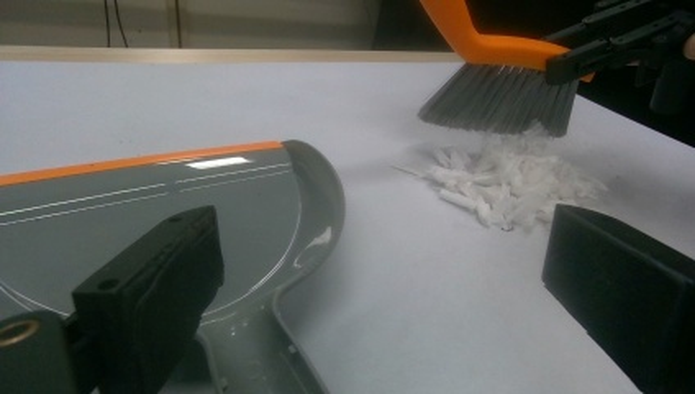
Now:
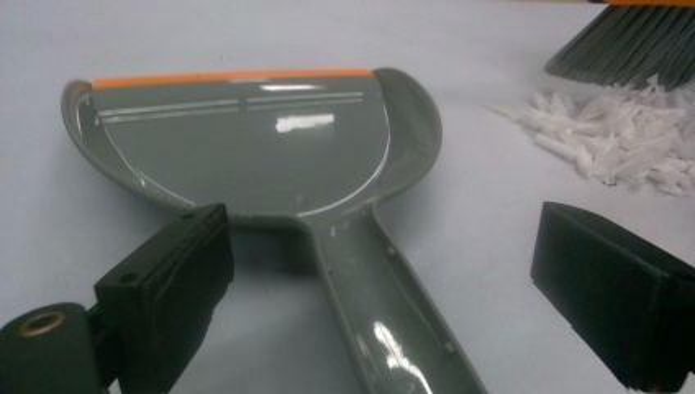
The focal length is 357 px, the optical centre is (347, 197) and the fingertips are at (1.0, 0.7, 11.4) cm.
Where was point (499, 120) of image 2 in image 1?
[406, 179]
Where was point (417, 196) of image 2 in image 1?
[328, 271]
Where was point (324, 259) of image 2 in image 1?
[217, 374]
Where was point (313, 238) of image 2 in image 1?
[207, 352]
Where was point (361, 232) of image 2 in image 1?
[260, 331]
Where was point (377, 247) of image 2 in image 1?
[278, 345]
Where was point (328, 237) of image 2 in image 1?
[228, 338]
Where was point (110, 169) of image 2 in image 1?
out of view
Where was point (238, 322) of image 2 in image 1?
out of view
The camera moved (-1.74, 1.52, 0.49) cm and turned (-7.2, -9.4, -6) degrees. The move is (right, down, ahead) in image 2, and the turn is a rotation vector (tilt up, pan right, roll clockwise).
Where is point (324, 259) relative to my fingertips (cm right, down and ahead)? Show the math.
Match in image 1: (217, 374)
Lens distortion: small
With the camera's turn undone = (217, 374) rotated by (7.2, 9.4, 6) degrees = (271, 304)
Shift in x = 271 - 324 = -53 px
Pixels from centre = 271 - 347 = -76 px
Depth = (focal length × move right - pixels from centre × move ahead) / shift = (357 × (-1.74) - (-76) × 0.49) / (-53) = (-621.18 - (-37.24)) / (-53) = -583.94 / (-53) = 11.0 cm
Right of the camera = (x - centre x) × depth / focal length = (324 - 347) × 11.0 / 357 = -0.7 cm
Down from the camera = (y - centre y) × depth / focal length = (259 - 197) × 11.0 / 357 = 1.9 cm
From the fingertips = (right, down, depth) - fingertips = (-0.7, 1.9, 11.0) - (1.0, 0.7, 11.4) = (-1.7, 1.2, -0.4) cm
Would the fingertips close on that exact spot? maybe
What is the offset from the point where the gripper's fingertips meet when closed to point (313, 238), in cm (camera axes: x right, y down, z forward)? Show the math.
Match in image 1: (207, 352)
Lens distortion: small
With the camera's turn undone = (207, 352) rotated by (7.2, 9.4, 6) degrees = (264, 284)
Shift in x = 264 - 313 = -49 px
Pixels from centre = 264 - 347 = -83 px
Depth = (focal length × move right - pixels from centre × move ahead) / shift = (357 × (-1.74) - (-83) × 0.49) / (-49) = (-621.18 - (-40.67)) / (-49) = -580.51 / (-49) = 11.8 cm
Right of the camera = (x - centre x) × depth / focal length = (313 - 347) × 11.8 / 357 = -1.1 cm
Down from the camera = (y - centre y) × depth / focal length = (238 - 197) × 11.8 / 357 = 1.4 cm
From the fingertips = (right, down, depth) - fingertips = (-1.1, 1.4, 11.8) - (1.0, 0.7, 11.4) = (-2.1, 0.7, 0.4) cm
Would the fingertips close on that exact spot? maybe
